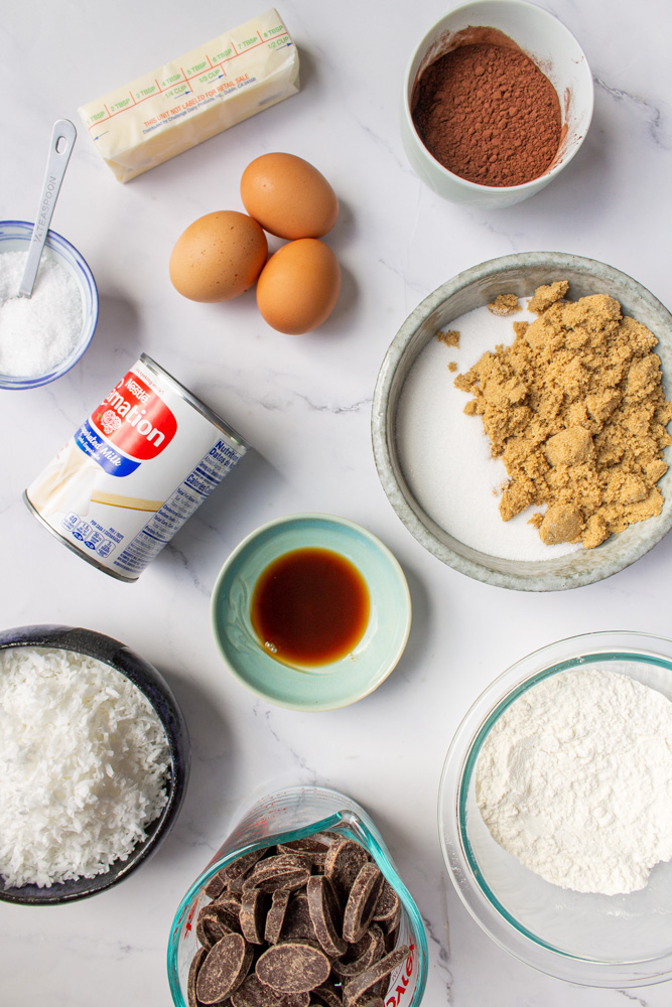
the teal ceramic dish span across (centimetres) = 11.1
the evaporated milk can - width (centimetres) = 7.1
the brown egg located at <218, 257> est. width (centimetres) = 4.4
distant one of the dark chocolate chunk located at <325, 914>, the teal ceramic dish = teal ceramic dish
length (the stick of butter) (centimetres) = 11.8
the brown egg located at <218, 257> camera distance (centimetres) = 40.2
